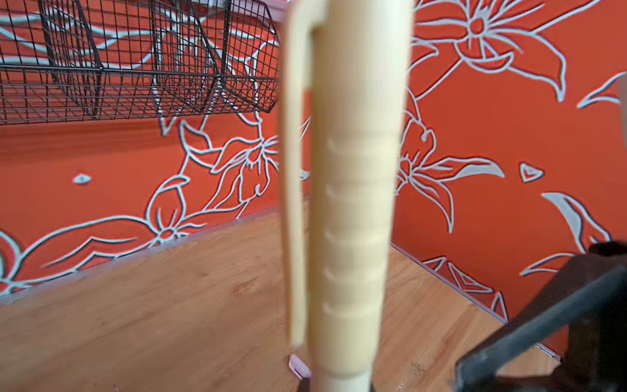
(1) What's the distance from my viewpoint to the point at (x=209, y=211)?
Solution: around 66.4 cm
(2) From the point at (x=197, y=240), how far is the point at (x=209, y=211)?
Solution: around 7.0 cm
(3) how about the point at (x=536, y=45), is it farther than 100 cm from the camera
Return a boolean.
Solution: false
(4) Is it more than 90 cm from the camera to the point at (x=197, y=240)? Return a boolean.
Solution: false
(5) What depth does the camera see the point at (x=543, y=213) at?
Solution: around 59.1 cm
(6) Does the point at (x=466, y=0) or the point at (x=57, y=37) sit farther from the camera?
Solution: the point at (x=466, y=0)
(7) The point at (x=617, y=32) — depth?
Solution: around 47.9 cm
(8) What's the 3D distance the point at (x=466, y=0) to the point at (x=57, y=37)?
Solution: around 65.8 cm
